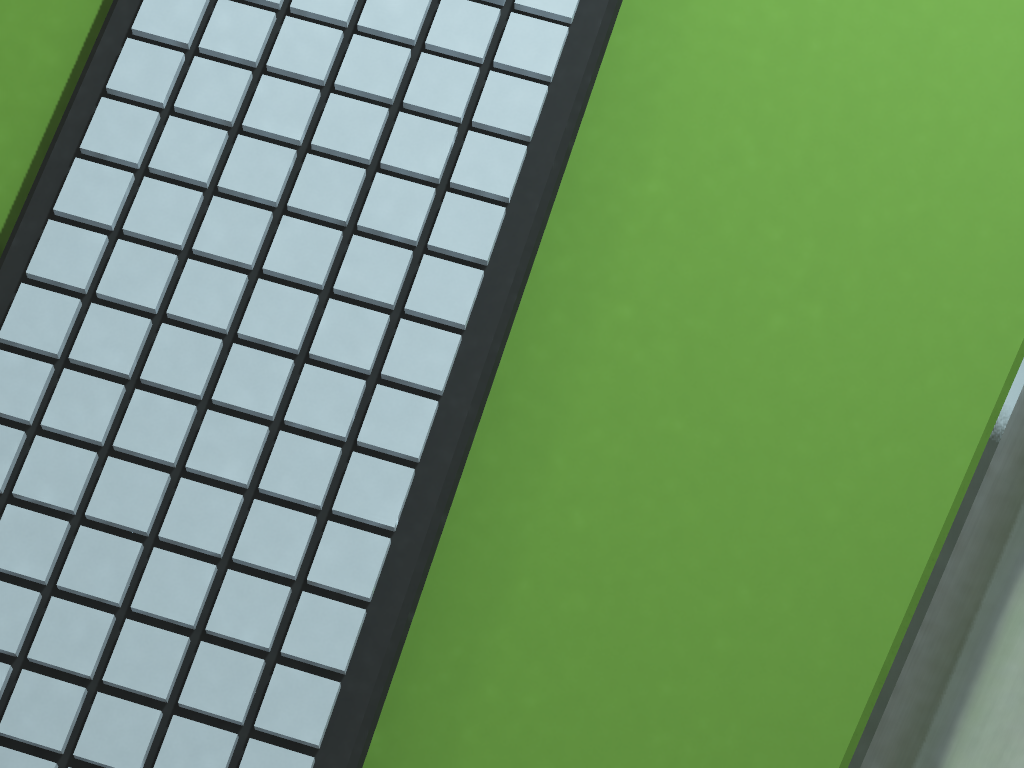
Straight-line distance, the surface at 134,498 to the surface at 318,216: 8.9cm.
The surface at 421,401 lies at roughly 61.4cm from the camera.
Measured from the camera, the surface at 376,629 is 59.3cm away.
